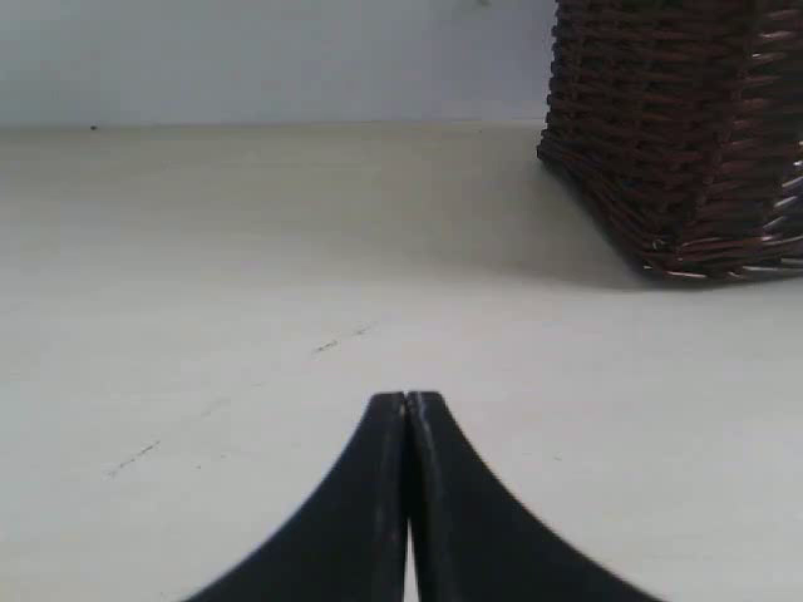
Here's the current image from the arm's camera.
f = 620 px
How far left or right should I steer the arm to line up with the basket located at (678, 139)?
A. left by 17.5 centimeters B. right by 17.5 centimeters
B
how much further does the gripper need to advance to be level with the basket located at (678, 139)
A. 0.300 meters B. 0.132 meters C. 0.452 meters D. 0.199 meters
A
